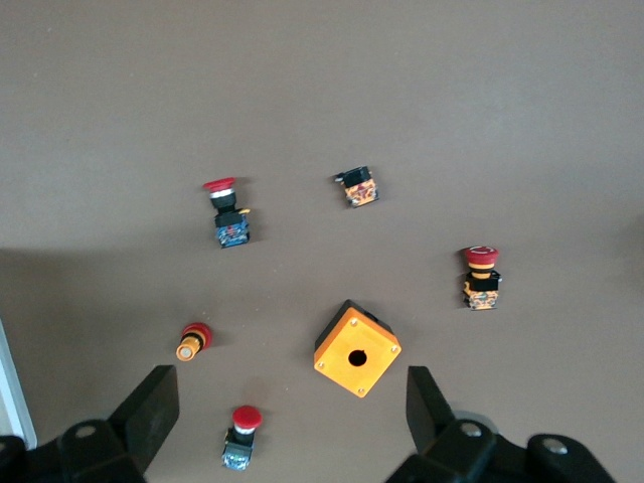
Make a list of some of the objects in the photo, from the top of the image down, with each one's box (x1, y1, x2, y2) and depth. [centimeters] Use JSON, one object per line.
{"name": "red emergency stop button", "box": [203, 177, 235, 193], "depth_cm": 43.9}
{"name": "red emergency stop button", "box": [465, 247, 499, 265], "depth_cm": 46.7}
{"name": "yellow button box", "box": [314, 300, 401, 397], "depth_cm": 44.6}
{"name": "red emergency stop button", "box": [232, 406, 263, 431], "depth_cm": 50.8}

